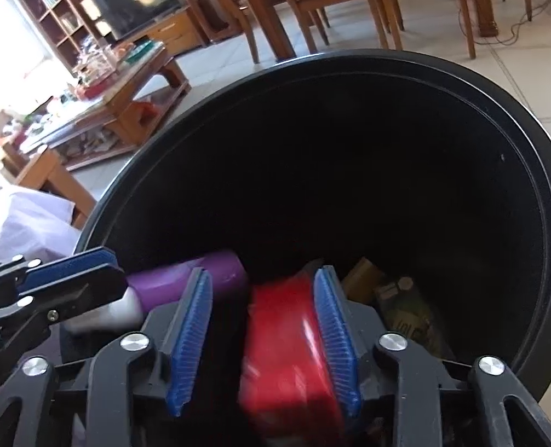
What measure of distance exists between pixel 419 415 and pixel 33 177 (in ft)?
4.984

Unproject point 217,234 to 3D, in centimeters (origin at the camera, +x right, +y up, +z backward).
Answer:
(-5.0, -1.0, -29.2)

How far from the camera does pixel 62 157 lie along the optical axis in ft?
7.898

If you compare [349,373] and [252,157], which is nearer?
[349,373]

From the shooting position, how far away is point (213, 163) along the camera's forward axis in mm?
274

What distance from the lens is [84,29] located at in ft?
10.780

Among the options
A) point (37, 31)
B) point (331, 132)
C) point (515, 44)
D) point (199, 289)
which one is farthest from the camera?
point (37, 31)

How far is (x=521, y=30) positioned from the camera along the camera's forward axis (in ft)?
4.201

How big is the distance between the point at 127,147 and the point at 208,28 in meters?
1.727

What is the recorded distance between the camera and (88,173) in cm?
225.0

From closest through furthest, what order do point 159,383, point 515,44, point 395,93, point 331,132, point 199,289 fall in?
point 159,383
point 199,289
point 395,93
point 331,132
point 515,44

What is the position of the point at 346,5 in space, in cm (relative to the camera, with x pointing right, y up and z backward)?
(59.5, 173.7, -228.0)

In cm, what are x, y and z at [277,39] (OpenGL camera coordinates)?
(2.1, 109.9, -182.8)

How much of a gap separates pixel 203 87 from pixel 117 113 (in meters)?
0.720

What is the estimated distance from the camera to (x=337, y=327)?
92mm

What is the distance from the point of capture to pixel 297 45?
2043 millimetres

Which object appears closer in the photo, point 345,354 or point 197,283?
point 345,354

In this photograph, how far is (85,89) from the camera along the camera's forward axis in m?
1.826

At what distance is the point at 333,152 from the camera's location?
26.0 cm

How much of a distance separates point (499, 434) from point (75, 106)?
2.580 metres

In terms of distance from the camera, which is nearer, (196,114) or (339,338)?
(339,338)

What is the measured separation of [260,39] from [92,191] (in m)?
1.732

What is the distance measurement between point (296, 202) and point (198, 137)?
99 millimetres
